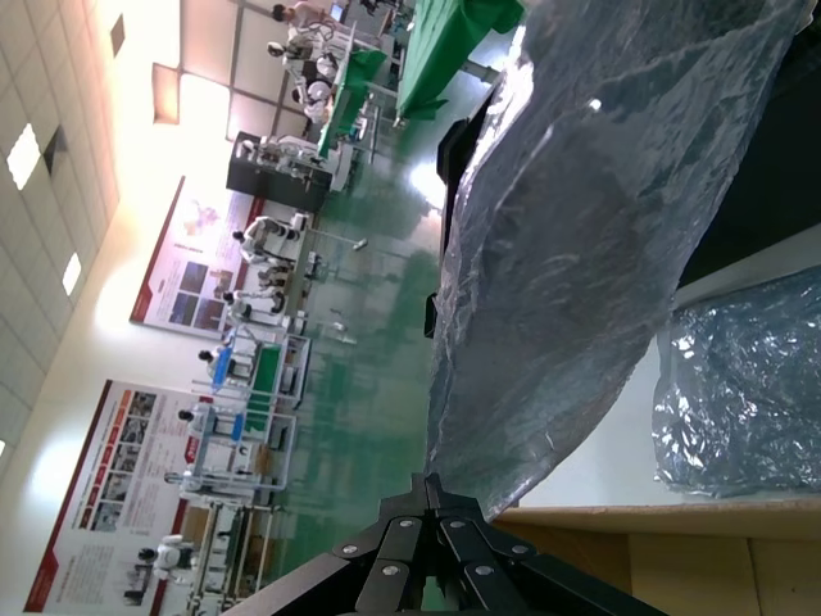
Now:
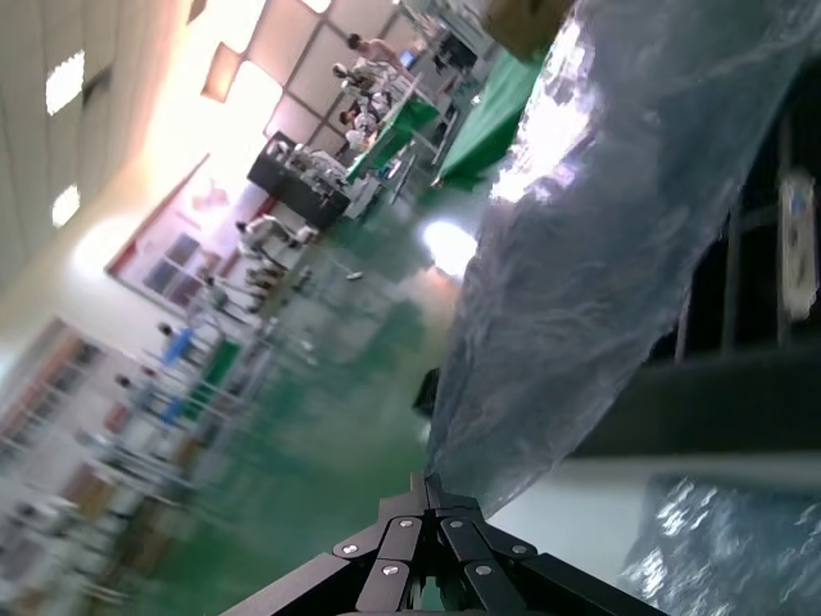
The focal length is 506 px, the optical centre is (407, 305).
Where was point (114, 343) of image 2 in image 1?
[165, 384]
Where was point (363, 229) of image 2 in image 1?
[353, 197]
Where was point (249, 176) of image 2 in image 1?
[228, 185]
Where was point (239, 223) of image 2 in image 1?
[236, 234]
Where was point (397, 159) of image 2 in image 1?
[362, 118]
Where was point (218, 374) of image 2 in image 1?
[268, 380]
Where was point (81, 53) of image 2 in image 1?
[28, 127]
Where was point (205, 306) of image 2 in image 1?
[233, 322]
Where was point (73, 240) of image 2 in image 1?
[92, 304]
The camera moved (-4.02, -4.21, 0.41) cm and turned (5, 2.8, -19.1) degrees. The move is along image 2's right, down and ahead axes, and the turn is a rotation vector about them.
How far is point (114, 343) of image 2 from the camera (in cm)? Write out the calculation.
Match in image 1: (165, 384)
Lens distortion: small
With the camera's turn undone = (165, 384) rotated by (-5, -2.8, 19.1) degrees = (111, 340)
Shift in x = 111 - 114 = -3 px, too small to triangulate
Depth by eye ≈ 701.0 cm
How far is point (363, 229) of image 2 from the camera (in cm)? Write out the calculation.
Match in image 1: (353, 197)
Lens distortion: small
With the camera's turn undone = (353, 197) rotated by (-5, -2.8, 19.1) degrees = (360, 226)
Shift in x = 360 - 363 = -3 px, too small to triangulate
Depth by eye ≈ 667.0 cm
